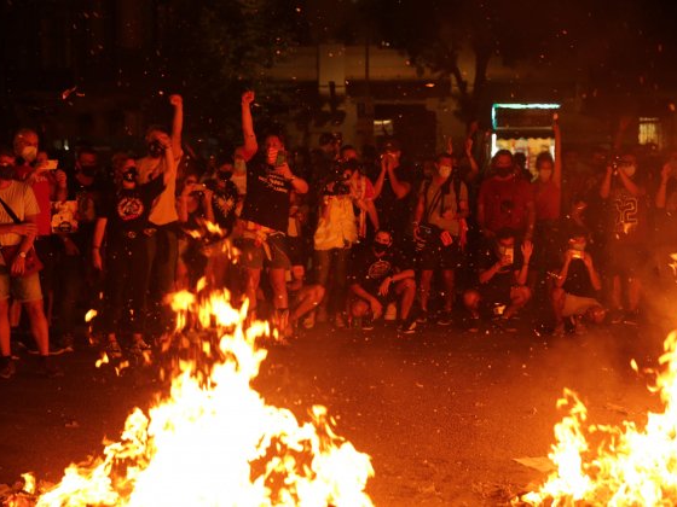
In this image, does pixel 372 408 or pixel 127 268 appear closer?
pixel 372 408

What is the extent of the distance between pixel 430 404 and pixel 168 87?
1976 cm

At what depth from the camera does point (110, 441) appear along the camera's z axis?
647 cm

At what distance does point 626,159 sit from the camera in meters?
11.5

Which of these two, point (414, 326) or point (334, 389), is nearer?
point (334, 389)

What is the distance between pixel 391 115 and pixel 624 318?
72.8 feet

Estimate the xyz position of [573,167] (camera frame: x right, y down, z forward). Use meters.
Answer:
(2.93, -1.08, 12.65)

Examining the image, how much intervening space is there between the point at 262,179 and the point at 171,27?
16783 millimetres

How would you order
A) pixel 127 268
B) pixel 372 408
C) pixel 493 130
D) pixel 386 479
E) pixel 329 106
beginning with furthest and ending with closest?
pixel 329 106 > pixel 493 130 > pixel 127 268 > pixel 372 408 > pixel 386 479

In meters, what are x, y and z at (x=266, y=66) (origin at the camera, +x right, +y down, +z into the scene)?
(-1.97, -5.11, 27.75)

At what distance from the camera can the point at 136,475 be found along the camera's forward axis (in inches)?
211

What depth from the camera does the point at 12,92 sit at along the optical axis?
18747 millimetres

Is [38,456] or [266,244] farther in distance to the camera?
[266,244]

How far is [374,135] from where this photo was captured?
29.6m

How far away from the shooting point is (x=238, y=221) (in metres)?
9.69

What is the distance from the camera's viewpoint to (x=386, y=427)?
6917mm

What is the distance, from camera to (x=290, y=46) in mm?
29333

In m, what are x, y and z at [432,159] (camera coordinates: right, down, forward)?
(1.07, -1.07, 11.56)

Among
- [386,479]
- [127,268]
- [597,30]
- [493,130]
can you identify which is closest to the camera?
[386,479]

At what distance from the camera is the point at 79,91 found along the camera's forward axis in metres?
31.9

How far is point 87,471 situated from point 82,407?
72.0 inches

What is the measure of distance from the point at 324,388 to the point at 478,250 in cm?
431

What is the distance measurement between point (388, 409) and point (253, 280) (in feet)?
9.25
